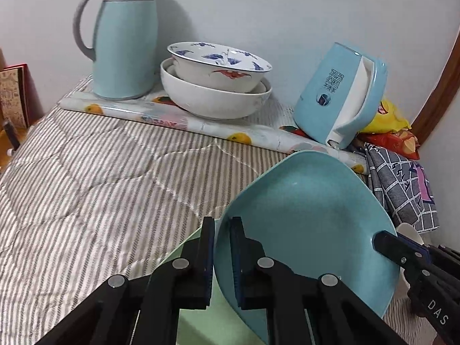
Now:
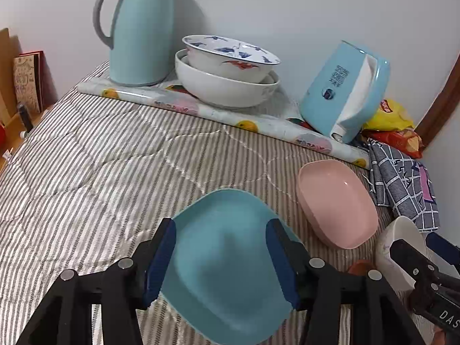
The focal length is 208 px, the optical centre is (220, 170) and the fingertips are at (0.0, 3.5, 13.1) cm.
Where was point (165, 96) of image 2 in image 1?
[151, 110]
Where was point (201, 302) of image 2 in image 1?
[206, 338]
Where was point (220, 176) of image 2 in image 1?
[213, 197]
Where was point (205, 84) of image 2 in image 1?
[193, 96]
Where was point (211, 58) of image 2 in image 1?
[199, 67]
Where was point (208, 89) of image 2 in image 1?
[197, 101]
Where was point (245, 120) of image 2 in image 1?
[237, 133]
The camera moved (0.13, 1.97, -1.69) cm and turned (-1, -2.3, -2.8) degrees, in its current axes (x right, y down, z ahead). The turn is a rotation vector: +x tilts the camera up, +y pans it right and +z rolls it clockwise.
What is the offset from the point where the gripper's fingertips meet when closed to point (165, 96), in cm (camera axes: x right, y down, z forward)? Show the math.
In image 1: (151, 110)
Lens distortion: small
Without the rotation = (151, 110) rotated by (1, 2.3, 2.8) degrees = (163, 104)
Disparity in y = 104 − 96 = 8 px, too small to triangulate
Depth by eye ≈ 31.9 cm
Right of the camera ≈ -9.2 cm
Down from the camera ≈ -12.2 cm
From the fingertips = (right, down, depth) − fingertips = (-9.2, -12.2, 31.9) − (0.0, 3.5, 13.1) = (-9.2, -15.7, 18.8) cm
Would closing now pinch that exact spot? no
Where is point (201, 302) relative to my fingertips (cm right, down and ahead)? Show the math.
In image 1: (206, 338)
Lens distortion: too large to triangulate
Depth by eye ≈ 16.1 cm
Right of the camera ≈ -1.7 cm
Down from the camera ≈ 11.9 cm
From the fingertips = (right, down, depth) − fingertips = (-1.7, 11.9, 16.1) − (0.0, 3.5, 13.1) = (-1.7, 8.4, 3.0) cm
Would closing now pinch that exact spot? no
